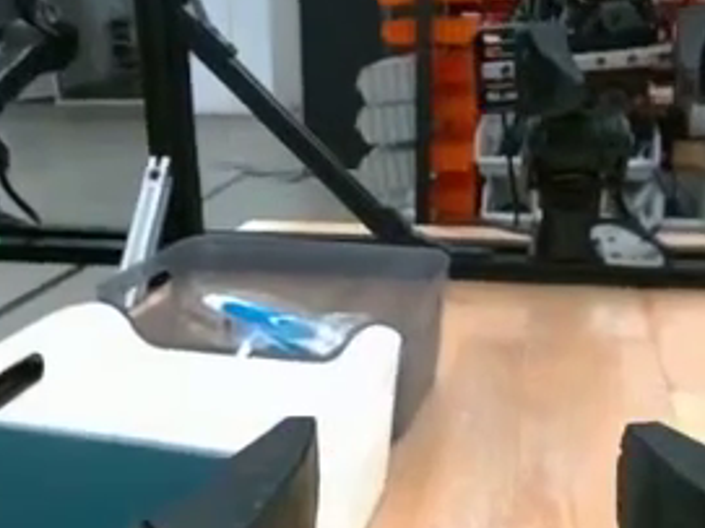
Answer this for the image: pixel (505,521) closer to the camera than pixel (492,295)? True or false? true
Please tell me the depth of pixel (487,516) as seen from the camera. ~0.377 m
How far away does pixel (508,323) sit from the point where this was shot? ~0.581 m
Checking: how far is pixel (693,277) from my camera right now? ~0.642 m
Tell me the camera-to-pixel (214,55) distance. ~0.765 m
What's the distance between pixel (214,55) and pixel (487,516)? ~0.524 m
